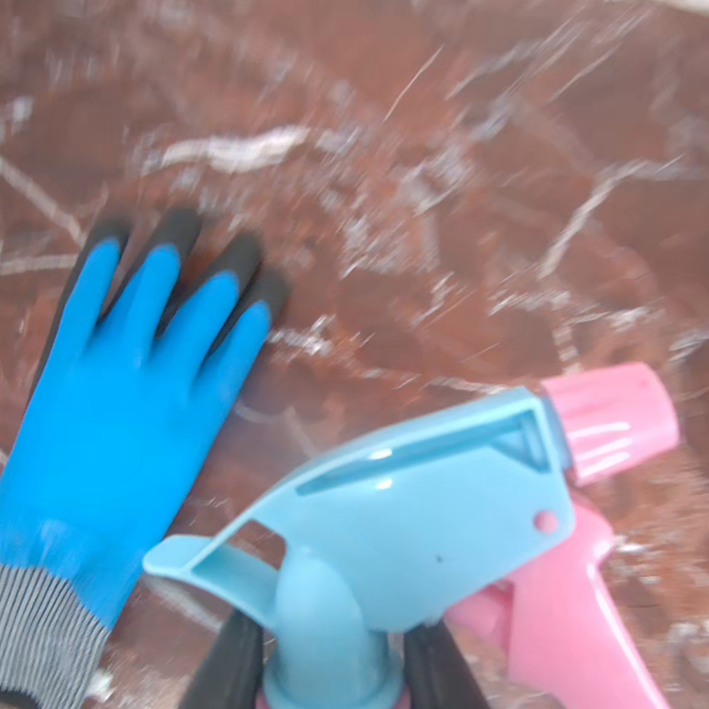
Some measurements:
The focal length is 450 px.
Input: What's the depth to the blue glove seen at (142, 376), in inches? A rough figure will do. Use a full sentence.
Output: The blue glove seen at (142, 376) lies at roughly 9 in from the camera.
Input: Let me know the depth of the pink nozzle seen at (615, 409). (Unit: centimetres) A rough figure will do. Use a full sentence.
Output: From where the picture was taken, the pink nozzle seen at (615, 409) is about 6 cm away.
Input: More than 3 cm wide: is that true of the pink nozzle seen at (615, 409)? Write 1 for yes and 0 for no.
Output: 0
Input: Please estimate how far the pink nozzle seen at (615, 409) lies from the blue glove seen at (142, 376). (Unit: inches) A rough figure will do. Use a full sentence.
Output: The direct distance between the pink nozzle seen at (615, 409) and the blue glove seen at (142, 376) works out to 8 in.
